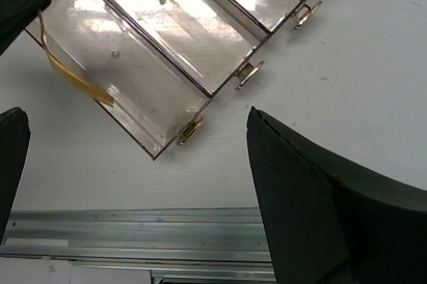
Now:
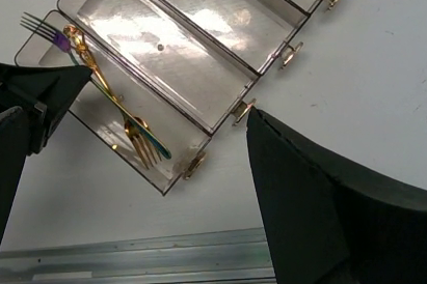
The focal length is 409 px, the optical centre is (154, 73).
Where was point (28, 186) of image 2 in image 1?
hidden
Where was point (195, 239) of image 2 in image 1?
[184, 213]
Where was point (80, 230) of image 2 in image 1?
[60, 194]
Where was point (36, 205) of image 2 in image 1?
hidden
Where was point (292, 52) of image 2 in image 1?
[308, 12]
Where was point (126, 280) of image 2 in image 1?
[105, 252]
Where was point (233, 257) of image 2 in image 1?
[224, 236]
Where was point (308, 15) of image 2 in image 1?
out of view
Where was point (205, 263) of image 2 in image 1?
[193, 240]
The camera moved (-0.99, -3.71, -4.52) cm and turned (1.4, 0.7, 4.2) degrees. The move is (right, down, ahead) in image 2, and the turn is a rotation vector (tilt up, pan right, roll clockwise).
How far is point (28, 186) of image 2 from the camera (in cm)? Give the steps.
Match in image 1: hidden, so can't triangulate
Estimated depth ≈ 50.7 cm
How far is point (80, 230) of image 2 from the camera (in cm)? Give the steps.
Match in image 1: (60, 194)
Lens distortion: small
With the camera's turn undone = (60, 194) rotated by (-1.4, -0.7, -4.2) degrees = (64, 212)
Shift in y = 212 - 230 = -18 px
Pixels from centre = 212 - 73 = 139 px
Depth = (focal length × move down - pixels from centre × move ahead) / shift = (409 × (-3.71) - 139 × (-4.52)) / (-18) = (-1517.39 - (-628.28)) / (-18) = -889.11 / (-18) = 49.4 cm
